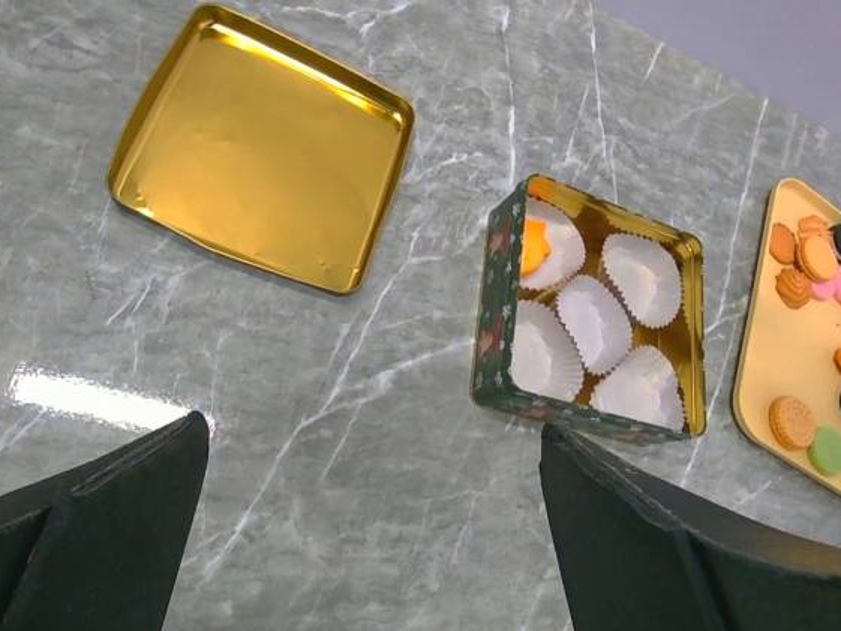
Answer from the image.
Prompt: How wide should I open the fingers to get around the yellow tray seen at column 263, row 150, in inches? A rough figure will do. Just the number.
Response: 7

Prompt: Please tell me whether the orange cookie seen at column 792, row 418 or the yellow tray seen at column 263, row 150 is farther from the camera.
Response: orange cookie

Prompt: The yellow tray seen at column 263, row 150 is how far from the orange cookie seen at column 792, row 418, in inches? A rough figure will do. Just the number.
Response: 20

